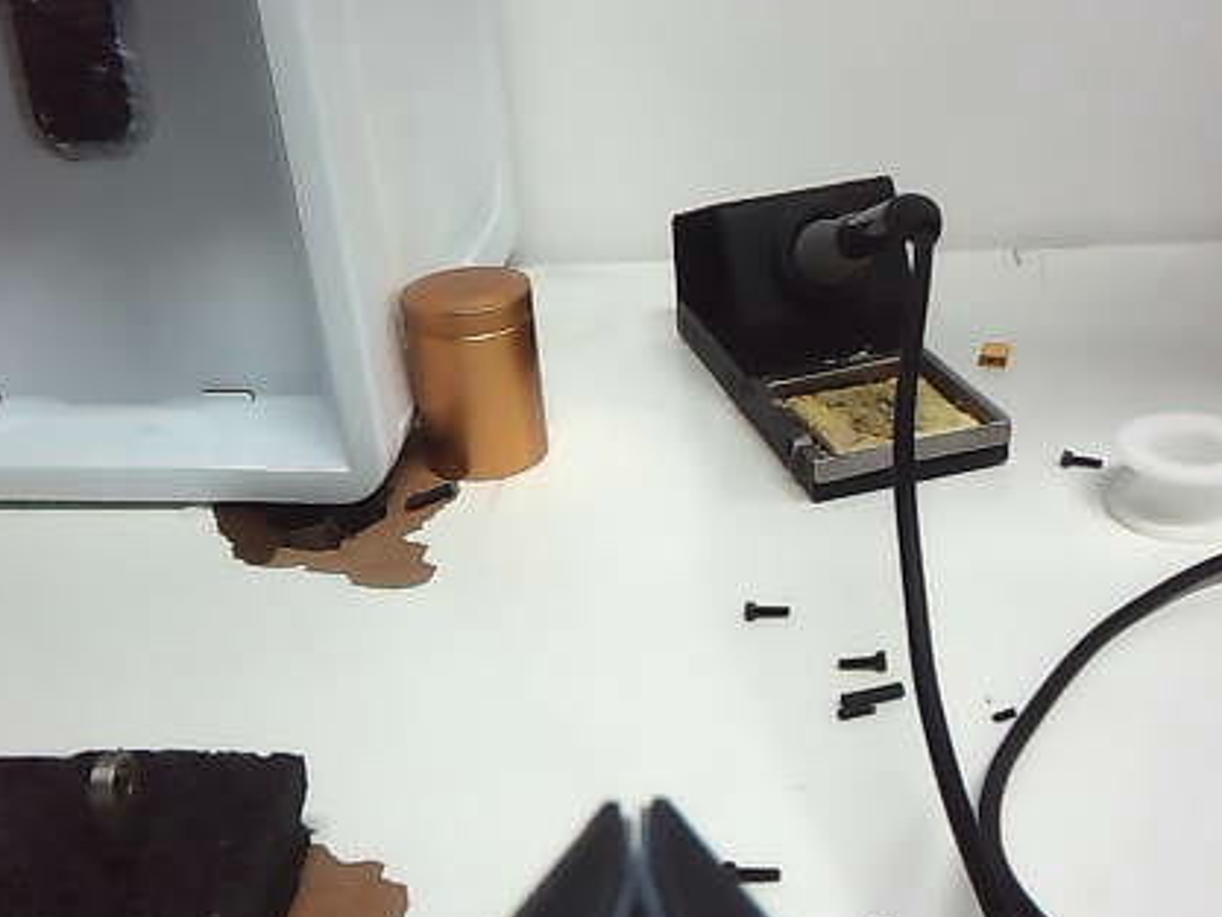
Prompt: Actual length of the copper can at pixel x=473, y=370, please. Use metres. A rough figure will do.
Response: 0.07 metres

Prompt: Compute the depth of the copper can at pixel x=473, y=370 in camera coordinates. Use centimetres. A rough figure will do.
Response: 46 centimetres

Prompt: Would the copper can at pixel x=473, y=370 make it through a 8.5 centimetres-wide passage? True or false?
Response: true

